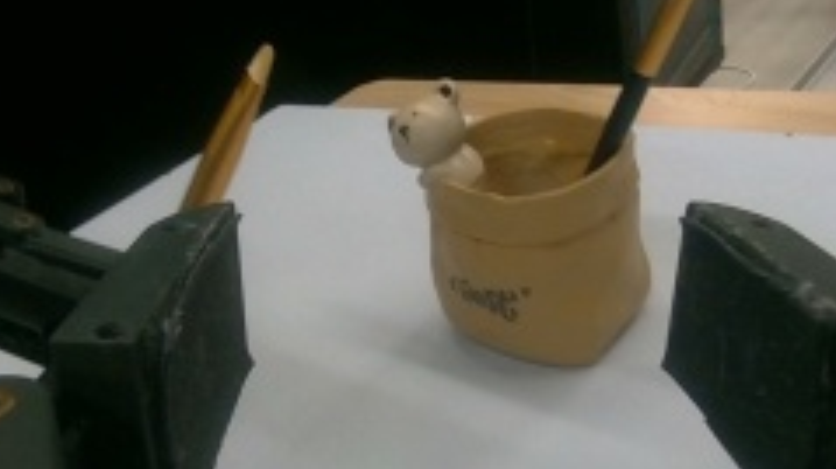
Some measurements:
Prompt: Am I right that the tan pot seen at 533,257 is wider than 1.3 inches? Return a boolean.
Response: True

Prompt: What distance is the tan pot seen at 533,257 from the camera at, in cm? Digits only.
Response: 26.0

